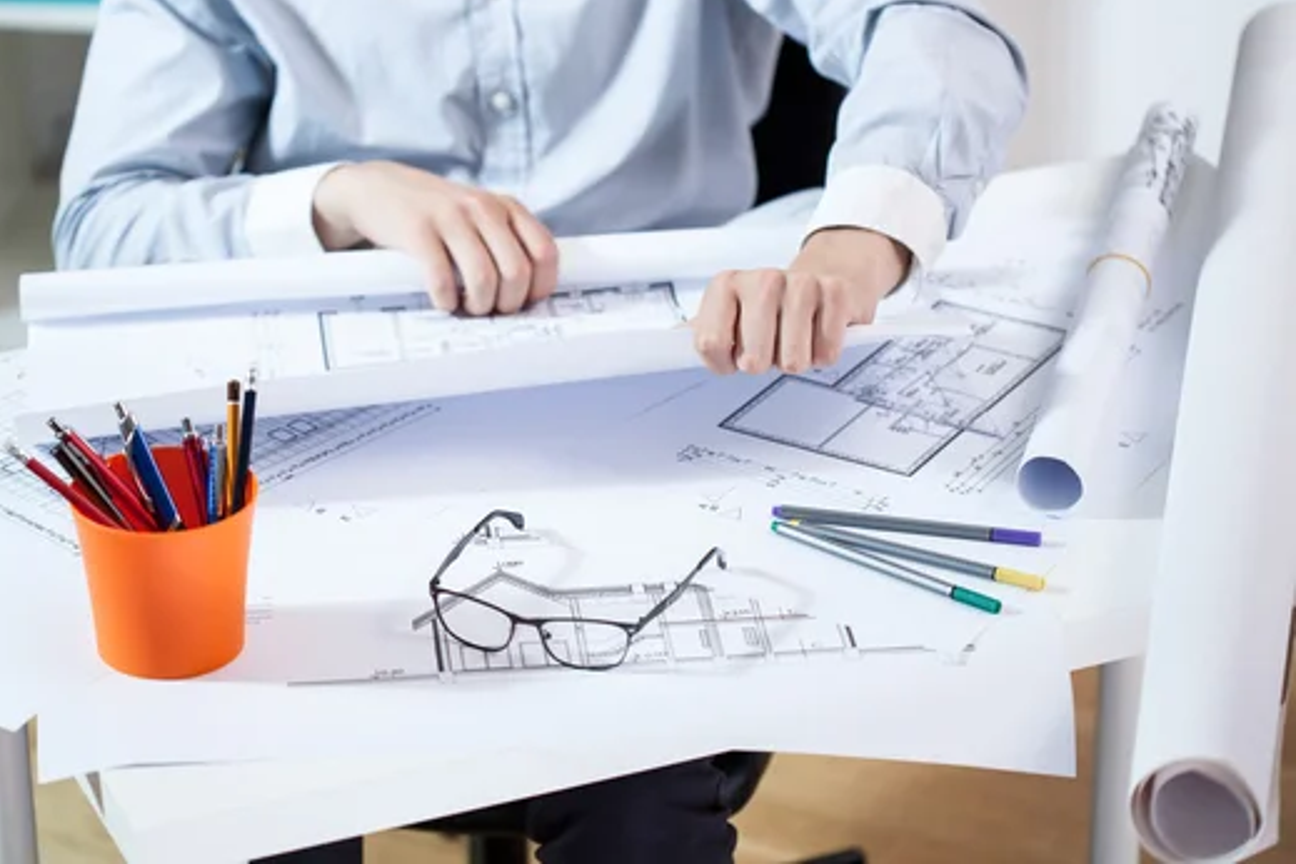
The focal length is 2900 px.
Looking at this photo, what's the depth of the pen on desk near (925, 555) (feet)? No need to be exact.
6 ft.

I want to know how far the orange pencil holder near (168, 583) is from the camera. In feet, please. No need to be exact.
5 ft.

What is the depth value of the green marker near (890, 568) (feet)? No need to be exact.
6 ft.

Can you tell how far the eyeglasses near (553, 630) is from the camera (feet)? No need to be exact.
5 ft.

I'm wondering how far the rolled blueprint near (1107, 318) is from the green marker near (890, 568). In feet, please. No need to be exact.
1 ft.

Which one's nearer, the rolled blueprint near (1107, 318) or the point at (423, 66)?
The rolled blueprint near (1107, 318).

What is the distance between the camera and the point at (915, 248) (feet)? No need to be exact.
7 ft.

